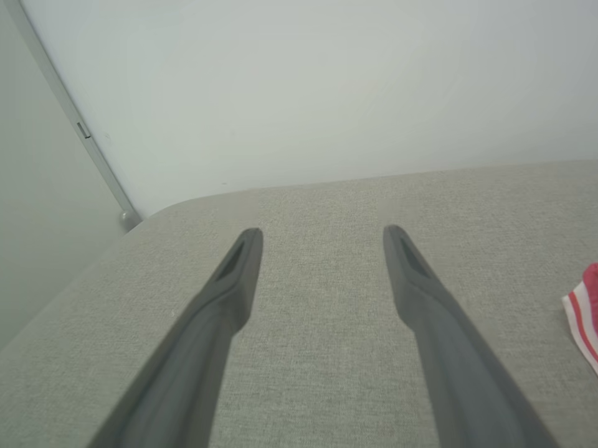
Question: Could you estimate how much farther the spot at x=402, y=79 is from the camera than the spot at x=342, y=320? Measure in cm.
Answer: 28.0 cm farther.

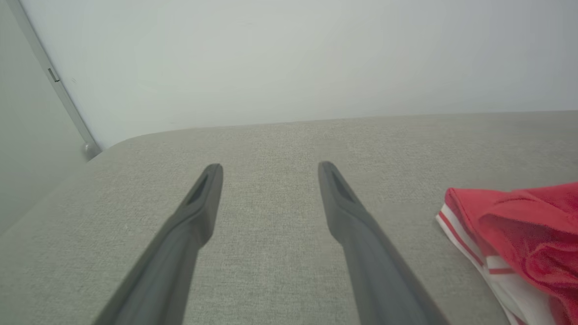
Question: Could you estimate how much farther the spot at x=487, y=119 is from the camera than the spot at x=162, y=211? Measure in cm.
Answer: 12.1 cm farther.

